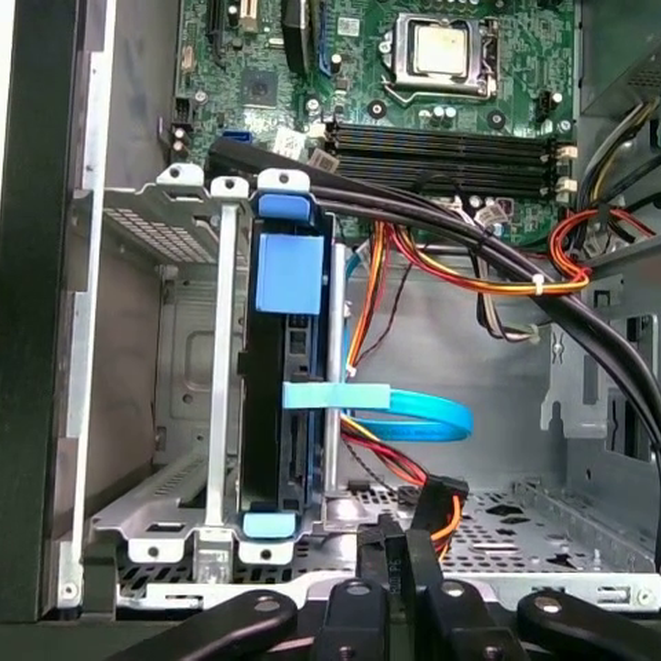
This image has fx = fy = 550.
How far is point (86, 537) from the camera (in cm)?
16.5
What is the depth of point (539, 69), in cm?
34.2
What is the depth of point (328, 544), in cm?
19.9
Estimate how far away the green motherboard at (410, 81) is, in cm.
34.0
